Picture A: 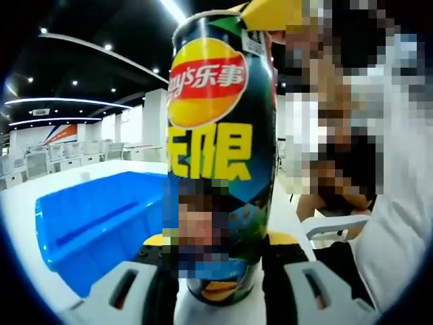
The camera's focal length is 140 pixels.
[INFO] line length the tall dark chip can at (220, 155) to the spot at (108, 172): 0.717 m
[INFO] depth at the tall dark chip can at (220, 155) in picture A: 0.059 m
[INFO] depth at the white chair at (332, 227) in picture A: 0.285 m
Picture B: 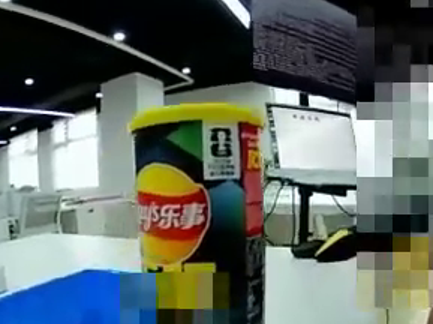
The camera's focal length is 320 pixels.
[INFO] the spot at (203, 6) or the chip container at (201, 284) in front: The chip container at (201, 284)
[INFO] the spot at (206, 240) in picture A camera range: 0.065 m
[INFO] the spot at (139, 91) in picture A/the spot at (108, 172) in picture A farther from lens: The spot at (139, 91) in picture A
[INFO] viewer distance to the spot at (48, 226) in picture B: 2.589 m
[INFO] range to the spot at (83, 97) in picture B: 5.551 m
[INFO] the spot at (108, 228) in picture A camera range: 0.069 m
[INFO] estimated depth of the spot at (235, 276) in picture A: 0.069 m
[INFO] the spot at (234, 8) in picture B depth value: 2.847 m
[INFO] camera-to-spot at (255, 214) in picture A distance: 0.065 m
